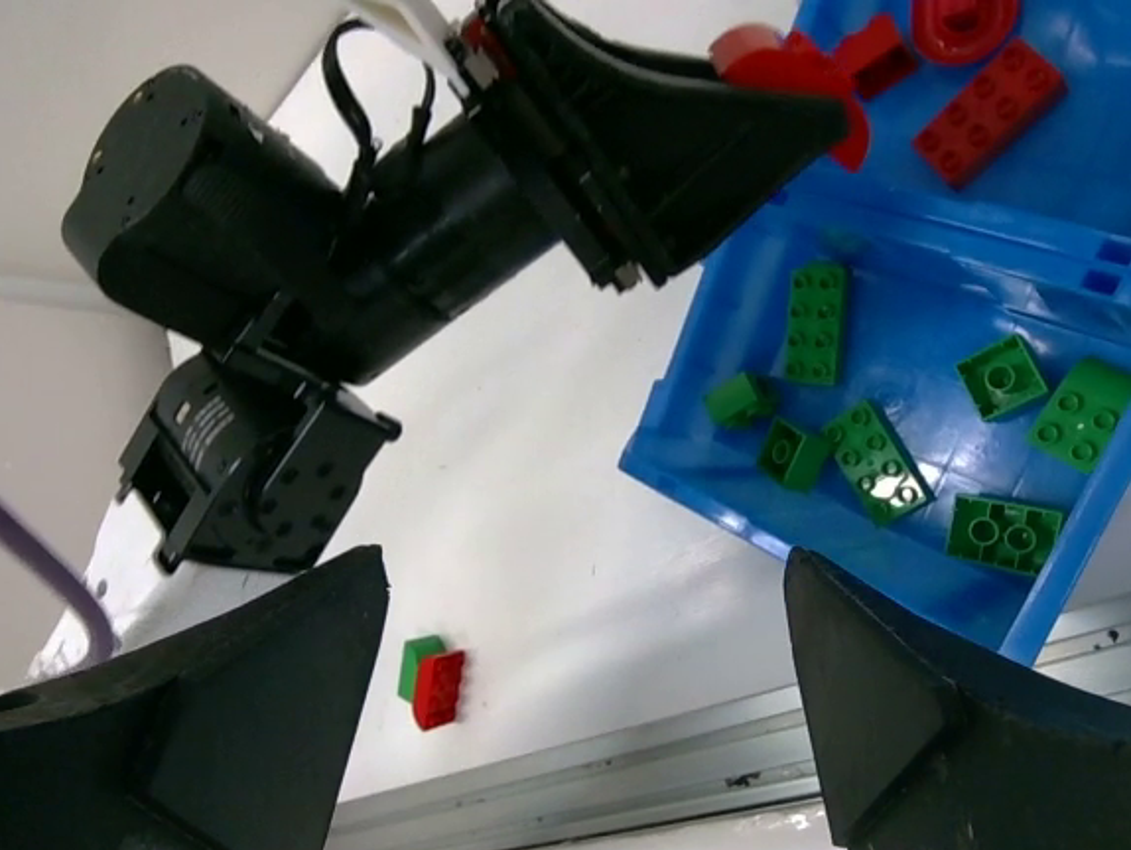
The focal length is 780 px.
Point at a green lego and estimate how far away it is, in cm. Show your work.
Position in the image: (1074, 428)
Edge pixels: (1058, 458), (1107, 366)
Apparent size = sqrt((1107 - 1058)^2 + (458 - 366)^2) = 104 px
Real size: about 4.6 cm
Distance from the camera = focal length * real size / apparent size = 780 * 4.6 / 104 = 34.5 cm
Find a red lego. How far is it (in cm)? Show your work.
Position in the image: (1017, 87)
Edge pixels: (966, 87), (1014, 139)
Apparent size = sqrt((1014 - 966)^2 + (139 - 87)^2) = 71 px
Real size: about 3.5 cm
Distance from the camera = focal length * real size / apparent size = 780 * 3.5 / 71 = 38.5 cm
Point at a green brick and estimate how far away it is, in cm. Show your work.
Position in the image: (999, 533)
Edge pixels: (997, 567), (1011, 503)
Apparent size = sqrt((1011 - 997)^2 + (567 - 503)^2) = 66 px
Real size: about 3.1 cm
Distance from the camera = focal length * real size / apparent size = 780 * 3.1 / 66 = 36.6 cm
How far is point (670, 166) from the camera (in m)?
0.25
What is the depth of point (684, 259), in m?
0.27
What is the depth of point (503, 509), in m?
0.60
